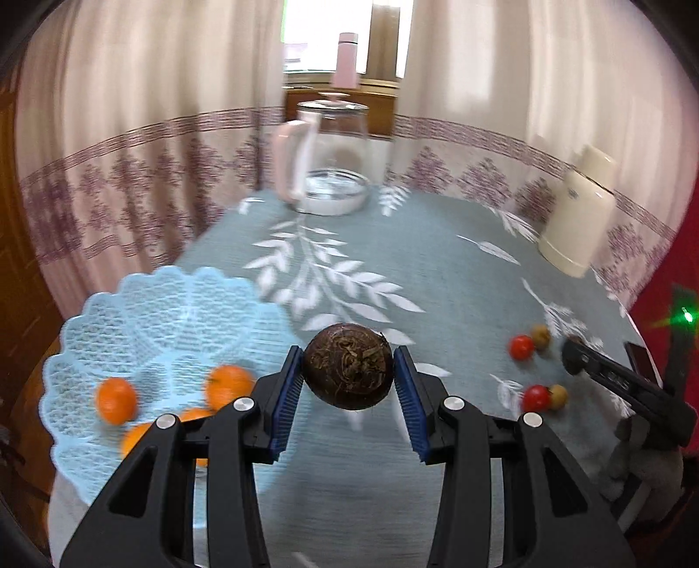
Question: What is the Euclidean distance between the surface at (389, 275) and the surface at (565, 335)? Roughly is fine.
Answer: 25 cm.

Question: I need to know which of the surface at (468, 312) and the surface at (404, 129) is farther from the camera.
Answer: The surface at (404, 129).

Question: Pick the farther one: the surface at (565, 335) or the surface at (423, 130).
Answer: The surface at (423, 130).

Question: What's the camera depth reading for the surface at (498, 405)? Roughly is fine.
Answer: 20 cm.

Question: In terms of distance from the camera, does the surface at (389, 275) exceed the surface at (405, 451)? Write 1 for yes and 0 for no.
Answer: 1

